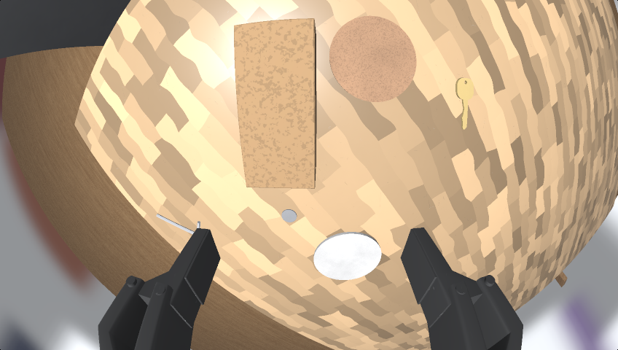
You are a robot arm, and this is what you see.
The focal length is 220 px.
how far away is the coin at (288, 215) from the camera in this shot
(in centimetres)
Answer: Maybe 26 centimetres.
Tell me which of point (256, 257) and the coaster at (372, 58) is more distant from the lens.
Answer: I'd go with point (256, 257).
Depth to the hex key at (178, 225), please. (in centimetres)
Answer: The depth is 28 centimetres.
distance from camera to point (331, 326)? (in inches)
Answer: Maybe 15 inches.
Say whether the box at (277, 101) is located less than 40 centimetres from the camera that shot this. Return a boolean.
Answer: true
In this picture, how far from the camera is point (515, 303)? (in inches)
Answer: It's roughly 16 inches from the lens.
